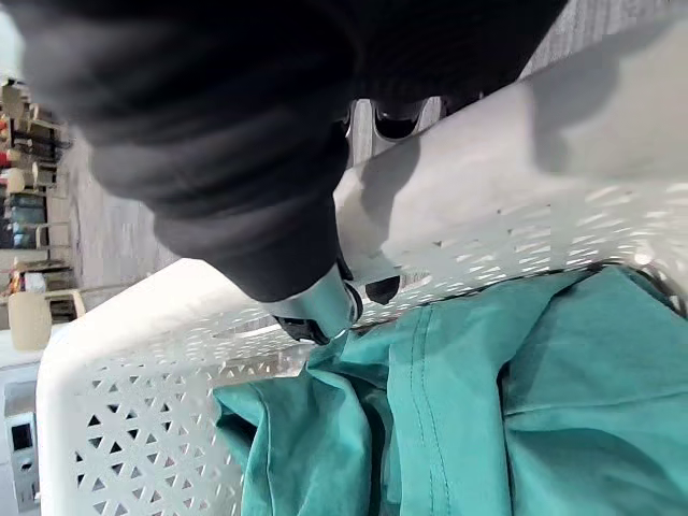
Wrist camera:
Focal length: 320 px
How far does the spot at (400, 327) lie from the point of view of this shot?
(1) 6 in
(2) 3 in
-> (1)
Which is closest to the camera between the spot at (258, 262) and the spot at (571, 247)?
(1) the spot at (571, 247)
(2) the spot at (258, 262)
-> (2)
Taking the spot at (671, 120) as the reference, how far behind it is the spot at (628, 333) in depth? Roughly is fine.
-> 3 in.
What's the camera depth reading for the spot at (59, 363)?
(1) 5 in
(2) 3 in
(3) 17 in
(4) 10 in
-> (1)
